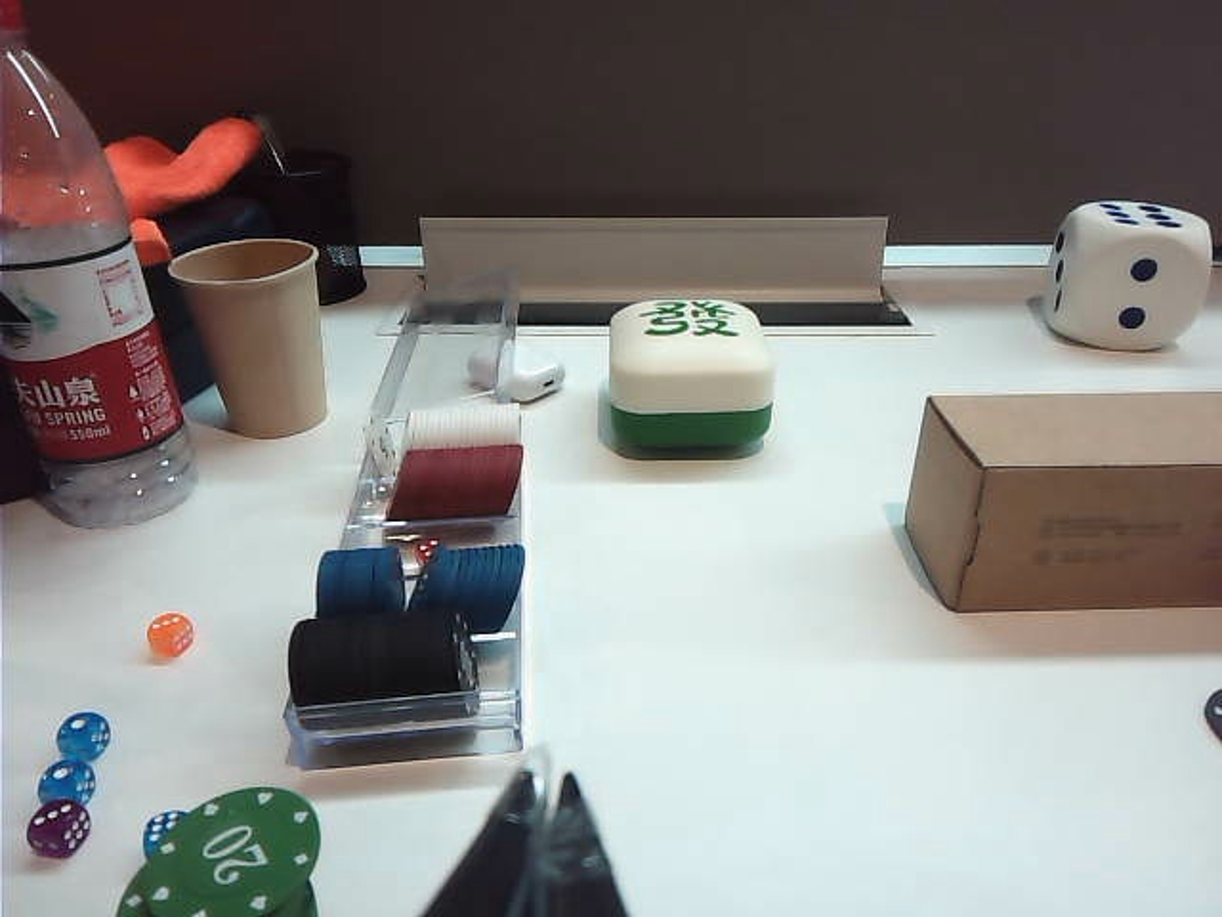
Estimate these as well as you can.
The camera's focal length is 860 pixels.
* **the paper cup end-to-end length:** 11 cm
* **est. distance the big white die at 1131,258 to the paper cup at 252,287:** 52 cm
* **estimated depth of the big white die:** 55 cm
